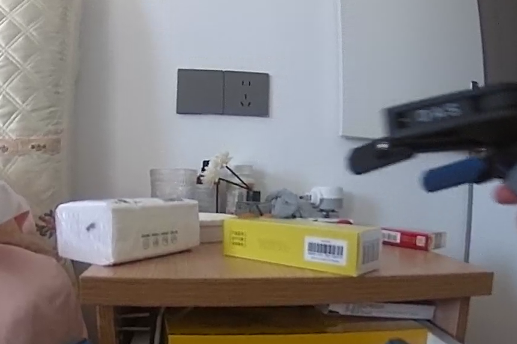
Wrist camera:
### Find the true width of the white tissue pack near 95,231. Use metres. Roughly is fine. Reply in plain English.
The span of the white tissue pack near 95,231 from edge to edge is 0.06 metres.

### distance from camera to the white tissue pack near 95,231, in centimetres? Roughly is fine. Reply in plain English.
Relative to the camera, the white tissue pack near 95,231 sits at a depth of 40 centimetres.

